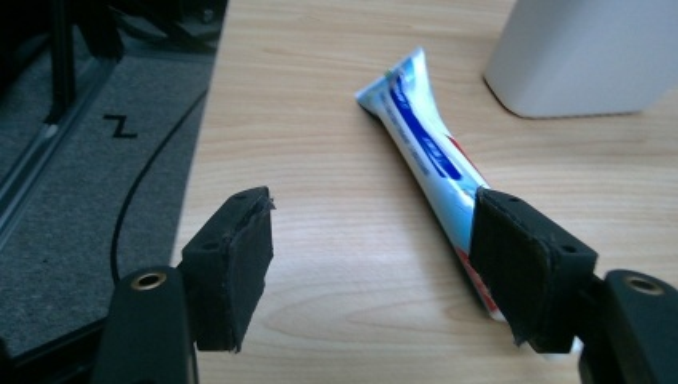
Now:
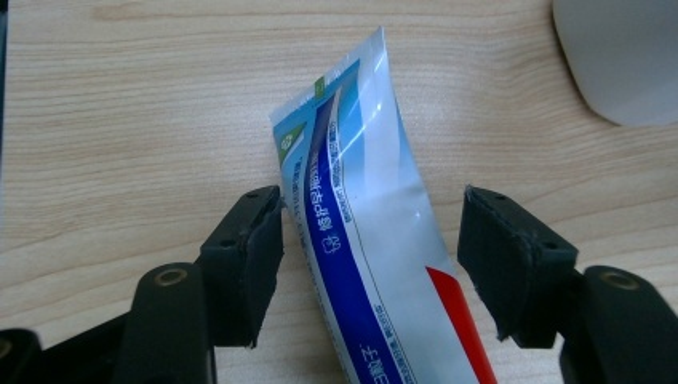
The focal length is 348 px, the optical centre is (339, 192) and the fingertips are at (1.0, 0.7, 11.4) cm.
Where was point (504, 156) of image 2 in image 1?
[463, 127]
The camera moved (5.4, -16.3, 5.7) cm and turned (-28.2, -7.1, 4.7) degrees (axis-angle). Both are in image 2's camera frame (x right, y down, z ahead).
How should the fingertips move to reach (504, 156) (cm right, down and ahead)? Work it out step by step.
Same point in image 1: (463, 127)
Lens distortion: small
Corrected for the turn = (463, 127) rotated by (28.2, 7.1, -4.7) degrees = (542, -118)
Disparity in y = -118 - 156 = -274 px
Pixels from centre = -118 - 192 = -310 px
Depth = (focal length · move down - pixels from centre · move ahead) / disparity = (348 · (-16.3) - (-310) · 5.7) / (-274) = (-5672.4 - (-1767)) / (-274) = -3905.4 / (-274) = 14.3 cm
Right of the camera = (x - centre x) · depth / focal length = (504 - 339) · 14.3 / 348 = 6.8 cm
Down from the camera = (y - centre y) · depth / focal length = (156 - 192) · 14.3 / 348 = -1.5 cm
Offset = (right, down, depth) - fingertips = (6.8, -1.5, 14.3) - (1.0, 0.7, 11.4) = (5.8, -2.2, 2.9) cm
If I closed now, would that point be between the fingertips? no
